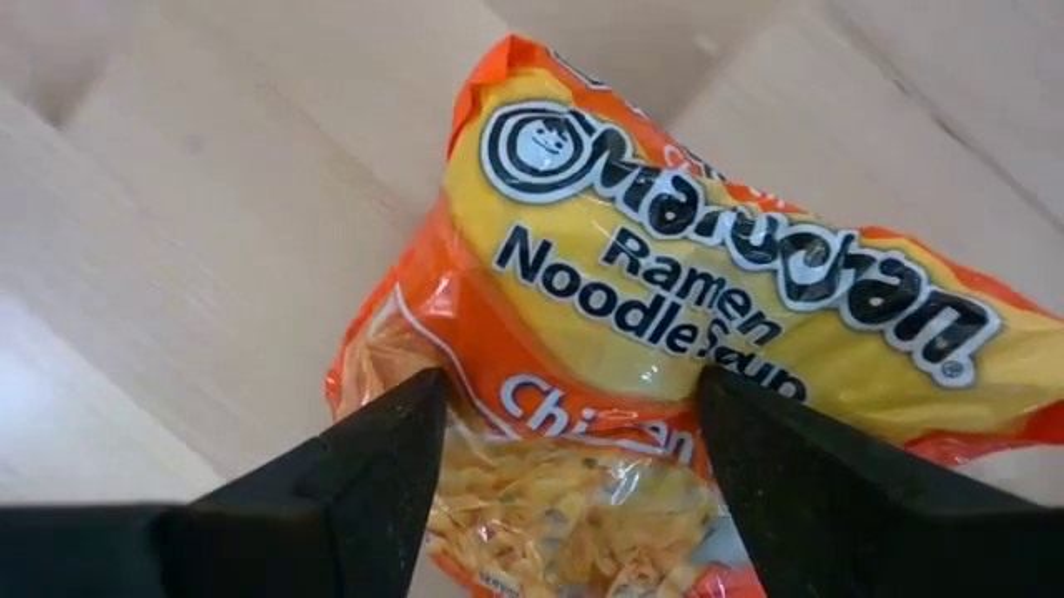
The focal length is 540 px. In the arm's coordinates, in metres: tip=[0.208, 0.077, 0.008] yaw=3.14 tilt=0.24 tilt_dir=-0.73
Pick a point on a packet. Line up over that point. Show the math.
Packet: at (604, 271)
Where the gripper would land: (585, 391)
Offset right in the picture ≈ 0.005 m
Offset up in the picture ≈ 0.027 m
Picture right, in the arm's axes = (cos(yaw), sin(yaw)) = (cos(3.14), sin(3.14)) = (-1.000, 0.002)
Picture up, in the arm's axes = (-sin(yaw), cos(yaw)) = (-0.002, -1.000)
Move = offset right × picture right + offset up × picture up = 0.005 × (-1.000, 0.002) + 0.027 × (-0.002, -1.000) = (-0.005, -0.027) m
Target = tip + move = (0.208, 0.077) + (-0.005, -0.027) = (0.203, 0.050) m
Length of the move = √((-0.005)² + (-0.027)²) = 0.027 m
Lined up to begin with (within 0.02 m)? 0.027 ≥ 0.02, so no
